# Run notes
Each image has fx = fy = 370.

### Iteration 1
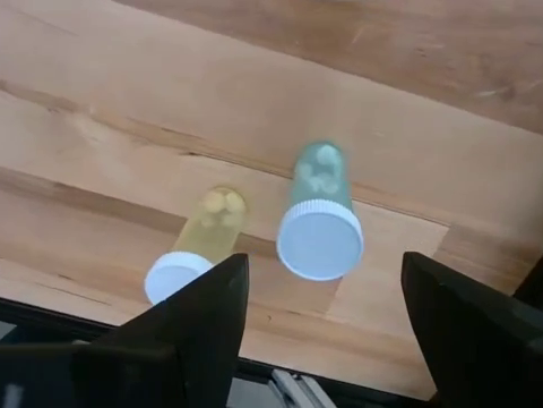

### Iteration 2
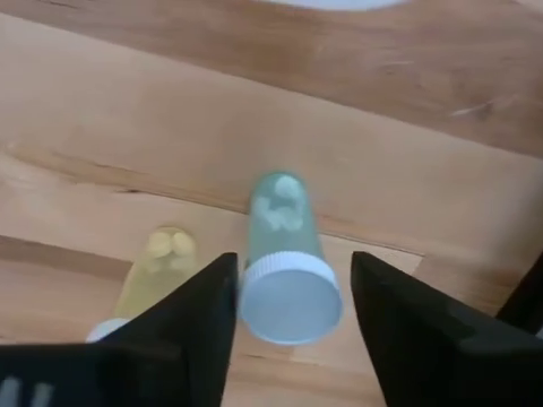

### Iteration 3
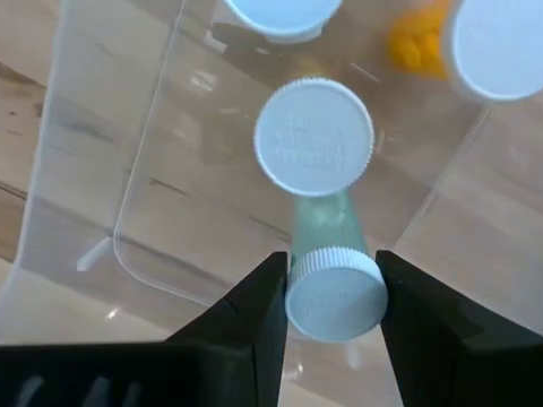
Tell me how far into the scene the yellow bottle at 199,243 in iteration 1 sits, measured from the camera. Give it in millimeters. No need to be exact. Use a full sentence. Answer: The scene depth at the yellow bottle at 199,243 in iteration 1 is 140 mm.
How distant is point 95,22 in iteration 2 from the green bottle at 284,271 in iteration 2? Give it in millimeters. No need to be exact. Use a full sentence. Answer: The Euclidean distance from the green bottle at 284,271 in iteration 2 to point 95,22 in iteration 2 measures 98 mm.
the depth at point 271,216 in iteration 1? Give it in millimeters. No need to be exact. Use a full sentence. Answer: Point 271,216 in iteration 1 has a depth from the camera of 180 mm.
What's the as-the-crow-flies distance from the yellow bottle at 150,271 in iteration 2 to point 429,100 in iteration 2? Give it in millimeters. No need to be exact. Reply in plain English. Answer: Straight-line distance, the yellow bottle at 150,271 in iteration 2 to point 429,100 in iteration 2: 118 mm.
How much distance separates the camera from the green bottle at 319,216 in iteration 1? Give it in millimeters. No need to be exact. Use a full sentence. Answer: Measured from the camera, the green bottle at 319,216 in iteration 1 is 105 mm away.
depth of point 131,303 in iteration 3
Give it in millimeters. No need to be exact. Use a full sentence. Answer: Point 131,303 in iteration 3 is at a depth of 186 mm.
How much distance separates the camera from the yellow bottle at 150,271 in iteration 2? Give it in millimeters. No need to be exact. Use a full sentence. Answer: From the lens, the yellow bottle at 150,271 in iteration 2 is about 137 mm away.
